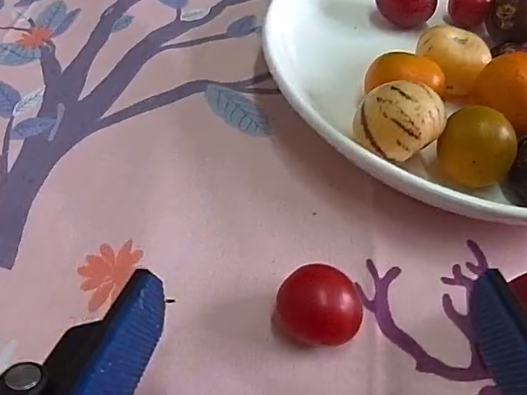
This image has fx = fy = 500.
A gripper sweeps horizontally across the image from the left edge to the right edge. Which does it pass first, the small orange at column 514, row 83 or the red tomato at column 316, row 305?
the red tomato

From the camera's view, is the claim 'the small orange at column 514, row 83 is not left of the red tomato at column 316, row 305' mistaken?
no

